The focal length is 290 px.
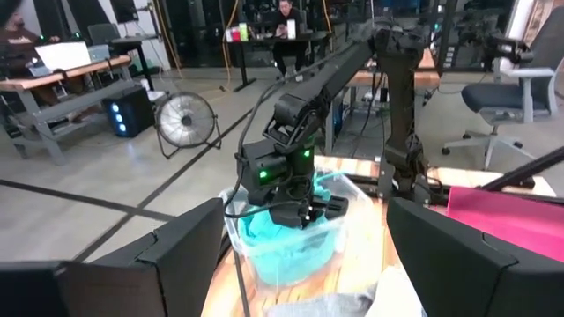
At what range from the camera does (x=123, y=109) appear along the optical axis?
3.21m

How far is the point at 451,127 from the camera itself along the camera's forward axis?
2.94 metres

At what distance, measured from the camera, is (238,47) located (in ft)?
14.92

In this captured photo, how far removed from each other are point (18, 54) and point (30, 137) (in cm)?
87.5

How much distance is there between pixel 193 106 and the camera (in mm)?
2810

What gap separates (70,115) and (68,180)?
103.4cm

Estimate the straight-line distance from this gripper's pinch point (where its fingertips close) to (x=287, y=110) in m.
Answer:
0.33

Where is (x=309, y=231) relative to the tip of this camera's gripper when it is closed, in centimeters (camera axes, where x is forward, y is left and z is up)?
(34.3, -3.1, -9.1)

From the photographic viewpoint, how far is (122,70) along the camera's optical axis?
11.421ft

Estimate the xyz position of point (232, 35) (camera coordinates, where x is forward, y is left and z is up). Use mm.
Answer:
(4305, 781, 1906)

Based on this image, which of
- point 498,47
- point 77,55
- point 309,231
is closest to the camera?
point 309,231

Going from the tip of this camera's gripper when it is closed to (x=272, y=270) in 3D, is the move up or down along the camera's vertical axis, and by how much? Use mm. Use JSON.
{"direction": "down", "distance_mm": 166}

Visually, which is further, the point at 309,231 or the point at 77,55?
the point at 77,55

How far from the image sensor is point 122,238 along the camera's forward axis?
188.1 centimetres

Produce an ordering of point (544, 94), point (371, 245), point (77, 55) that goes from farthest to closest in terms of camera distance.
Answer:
point (77, 55)
point (544, 94)
point (371, 245)

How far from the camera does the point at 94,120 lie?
335.6 centimetres

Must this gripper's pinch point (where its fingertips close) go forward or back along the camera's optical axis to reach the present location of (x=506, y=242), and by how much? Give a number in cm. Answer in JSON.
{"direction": "back", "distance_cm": 4.0}

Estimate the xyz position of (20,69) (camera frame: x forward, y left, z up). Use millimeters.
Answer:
(2846, 2649, 931)

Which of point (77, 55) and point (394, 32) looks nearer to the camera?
point (394, 32)

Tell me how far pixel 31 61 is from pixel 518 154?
187.04 inches

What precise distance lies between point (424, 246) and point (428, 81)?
6.256 feet

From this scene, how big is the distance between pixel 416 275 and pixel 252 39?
4.57 meters

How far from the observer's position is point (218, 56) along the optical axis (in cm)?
511.7

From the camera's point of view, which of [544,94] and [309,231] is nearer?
[309,231]

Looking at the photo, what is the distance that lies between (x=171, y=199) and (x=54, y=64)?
1969 millimetres

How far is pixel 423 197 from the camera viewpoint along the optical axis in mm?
698

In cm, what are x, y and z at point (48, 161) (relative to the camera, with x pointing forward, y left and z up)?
(293.8, 245.5, -0.1)
